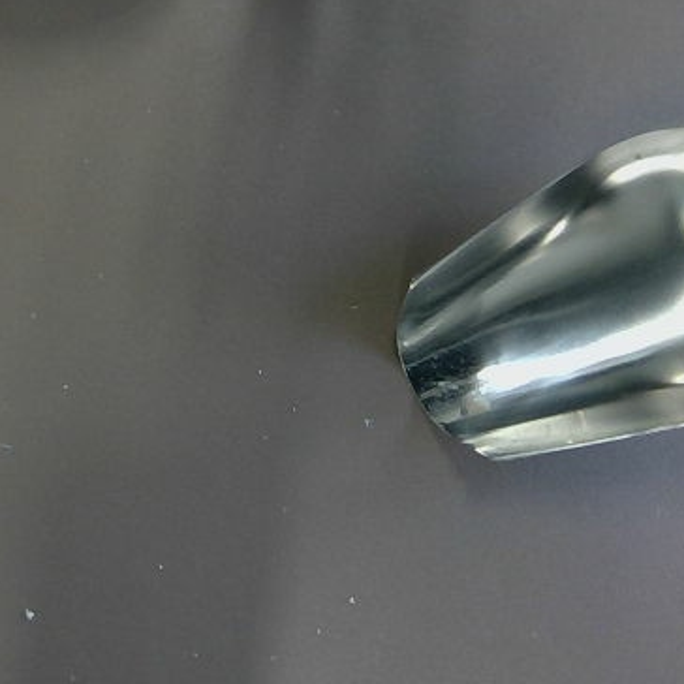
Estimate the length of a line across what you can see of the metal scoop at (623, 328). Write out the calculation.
True size ≈ 9.7 cm
Edges: (590, 161), (645, 432)
Apparent size = √((645 − 590)² + (432 − 161)²) = 277 px
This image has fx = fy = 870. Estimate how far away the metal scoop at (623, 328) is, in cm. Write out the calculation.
Depth = focal length × true size / apparent size = 870 × 9.7 / 277 = 30.5 cm
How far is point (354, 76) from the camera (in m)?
0.35
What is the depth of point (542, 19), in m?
0.34
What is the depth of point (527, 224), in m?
0.32
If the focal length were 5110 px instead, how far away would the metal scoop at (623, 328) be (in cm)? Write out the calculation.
Depth = focal length × true size / apparent size = 5110 × 9.7 / 277 = 178.9 cm
